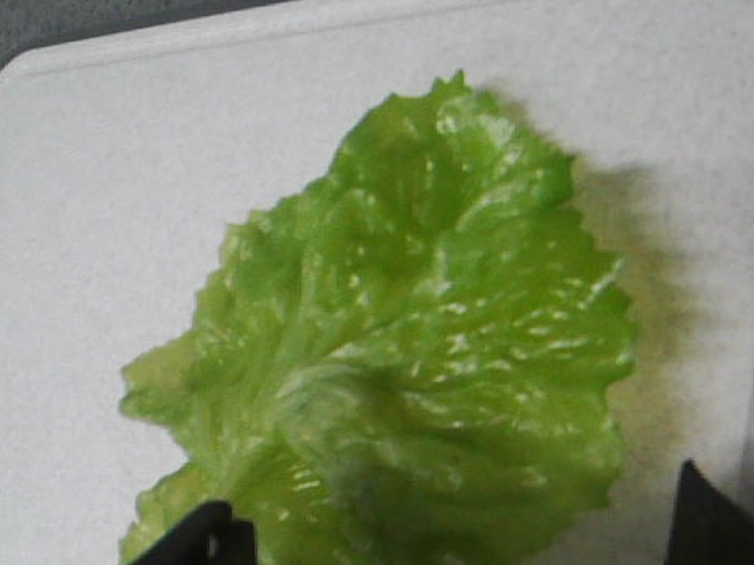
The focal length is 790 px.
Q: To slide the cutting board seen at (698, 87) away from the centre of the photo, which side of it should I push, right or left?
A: left
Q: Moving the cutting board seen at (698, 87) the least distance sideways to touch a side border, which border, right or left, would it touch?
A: right
